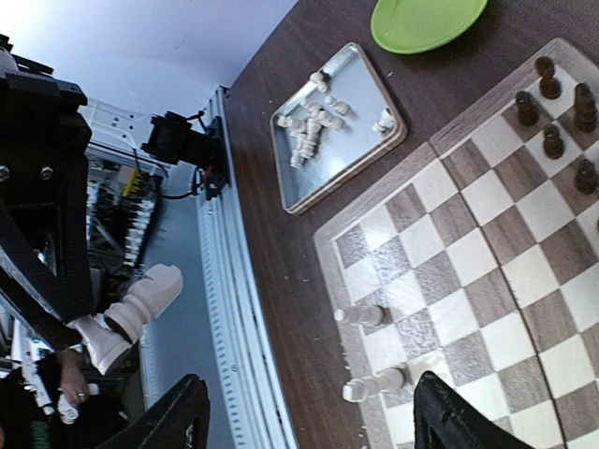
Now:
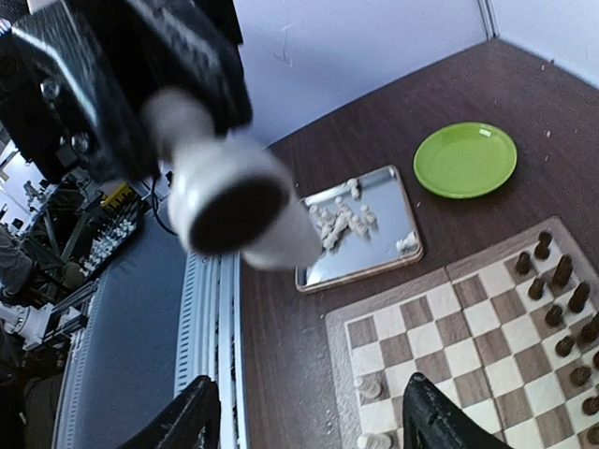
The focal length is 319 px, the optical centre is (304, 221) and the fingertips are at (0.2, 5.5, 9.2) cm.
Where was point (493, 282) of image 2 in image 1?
[493, 145]
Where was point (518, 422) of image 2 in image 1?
[556, 342]
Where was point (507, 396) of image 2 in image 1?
[538, 304]
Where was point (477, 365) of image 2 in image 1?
[492, 265]
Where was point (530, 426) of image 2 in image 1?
[574, 346]
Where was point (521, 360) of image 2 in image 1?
[551, 250]
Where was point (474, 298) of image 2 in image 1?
[473, 173]
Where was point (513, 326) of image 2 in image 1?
[532, 202]
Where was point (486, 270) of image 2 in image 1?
[480, 131]
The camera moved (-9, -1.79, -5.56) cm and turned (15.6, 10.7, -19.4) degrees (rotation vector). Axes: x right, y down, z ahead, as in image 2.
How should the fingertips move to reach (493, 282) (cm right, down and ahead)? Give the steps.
In image 1: (493, 145)
Lens distortion: too large to triangulate
Depth by eye ≈ 27.2 cm
Right of the camera ≈ 18.7 cm
Down from the camera ≈ 6.0 cm
From the fingertips = (right, down, depth) - fingertips = (18.7, 6.0, 27.2) - (0.2, 5.5, 9.2) = (18.5, 0.5, 18.0) cm
Between the fingers? no
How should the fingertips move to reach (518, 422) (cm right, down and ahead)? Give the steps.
In image 1: (556, 342)
Lens distortion: too large to triangulate
Depth by eye ≈ 18.3 cm
Right of the camera ≈ 17.5 cm
Down from the camera ≈ 16.4 cm
From the fingertips = (right, down, depth) - fingertips = (17.5, 16.4, 18.3) - (0.2, 5.5, 9.2) = (17.3, 10.9, 9.1) cm
Between the fingers? no
